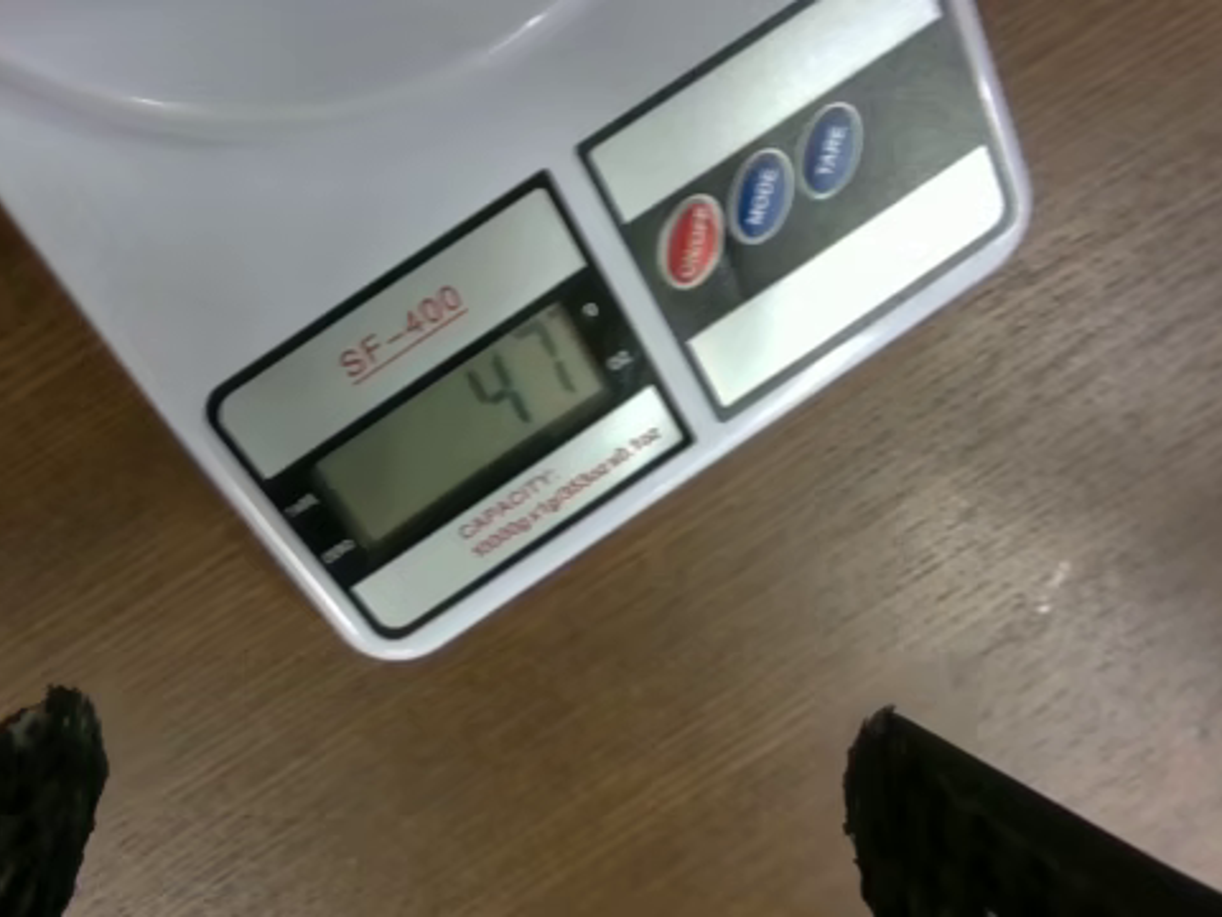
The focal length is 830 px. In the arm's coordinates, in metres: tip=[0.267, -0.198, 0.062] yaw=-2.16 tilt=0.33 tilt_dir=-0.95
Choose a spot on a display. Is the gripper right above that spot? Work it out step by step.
Display: pixel (530, 380)
Spot straight below the gripper: (447, 600)
Gap right in the image: about 0.013 m
Gap up in the image: about 0.040 m
Image right, in the arm's axes = (cos(yaw), sin(yaw)) = (cos(-2.16), sin(-2.16)) = (-0.556, -0.831)
Image up, in the arm's axes = (-sin(yaw), cos(yaw)) = (0.831, -0.556)
Move = gap right * image right + gap up * image up = 0.013 * (-0.556, -0.831) + 0.040 * (0.831, -0.556) = (0.026, -0.033) m
New position = tip + move = (0.267, -0.198) + (0.026, -0.033) = (0.293, -0.231) m
Length of the move = sqrt(0.026^2 + (-0.033)^2) = 0.042 m
Lined up (within 0.02 m)? 0.042 >= 0.02, so no
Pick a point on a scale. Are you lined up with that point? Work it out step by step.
Scale: pixel (474, 245)
Spot straight below the gripper: (447, 600)
Gap right in the image: about 0.003 m
Gap up in the image: about 0.062 m
Image right, in the arm's axes = (cos(yaw), sin(yaw)) = (cos(-2.16), sin(-2.16)) = (-0.556, -0.831)
Image up, in the arm's axes = (-sin(yaw), cos(yaw)) = (0.831, -0.556)
Move = gap right * image right + gap up * image up = 0.003 * (-0.556, -0.831) + 0.062 * (0.831, -0.556) = (0.050, -0.037) m
New position = tip + move = (0.267, -0.198) + (0.050, -0.037) = (0.317, -0.235) m
Length of the move = sqrt(0.050^2 + (-0.037)^2) = 0.062 m
Lined up (within 0.02 m)? 0.062 >= 0.02, so no
